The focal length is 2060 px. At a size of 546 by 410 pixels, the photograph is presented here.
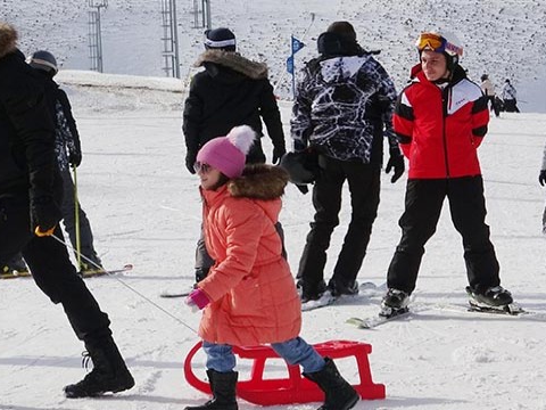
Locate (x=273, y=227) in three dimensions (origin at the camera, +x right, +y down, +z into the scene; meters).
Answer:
(0.00, 0.09, 8.01)

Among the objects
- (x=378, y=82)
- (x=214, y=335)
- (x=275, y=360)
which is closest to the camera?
(x=214, y=335)

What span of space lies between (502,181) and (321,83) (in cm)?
1825

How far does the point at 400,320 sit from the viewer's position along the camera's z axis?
468 inches

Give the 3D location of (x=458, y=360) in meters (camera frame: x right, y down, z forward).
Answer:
(0.91, 0.76, 10.07)

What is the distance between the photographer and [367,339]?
11018 mm

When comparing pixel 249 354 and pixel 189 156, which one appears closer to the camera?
pixel 249 354

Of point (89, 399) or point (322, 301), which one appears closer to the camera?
point (89, 399)

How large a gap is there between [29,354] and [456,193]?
2582mm

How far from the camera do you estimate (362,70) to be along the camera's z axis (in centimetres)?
1243

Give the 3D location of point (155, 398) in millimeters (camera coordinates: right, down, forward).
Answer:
(-520, 852, 9086)

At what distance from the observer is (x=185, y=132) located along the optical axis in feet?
41.8

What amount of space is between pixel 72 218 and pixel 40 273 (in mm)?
7055

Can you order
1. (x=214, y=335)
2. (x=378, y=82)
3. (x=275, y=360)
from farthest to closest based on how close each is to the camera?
1. (x=378, y=82)
2. (x=275, y=360)
3. (x=214, y=335)

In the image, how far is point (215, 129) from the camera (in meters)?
12.5

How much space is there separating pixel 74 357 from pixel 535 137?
105 ft

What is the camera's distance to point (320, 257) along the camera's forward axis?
13.0 m

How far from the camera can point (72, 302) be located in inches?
350

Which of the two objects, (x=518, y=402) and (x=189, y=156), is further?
(x=189, y=156)

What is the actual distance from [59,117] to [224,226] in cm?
716

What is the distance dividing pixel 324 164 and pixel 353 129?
1.13 feet

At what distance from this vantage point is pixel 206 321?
813cm

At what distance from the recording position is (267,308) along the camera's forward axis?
7958mm
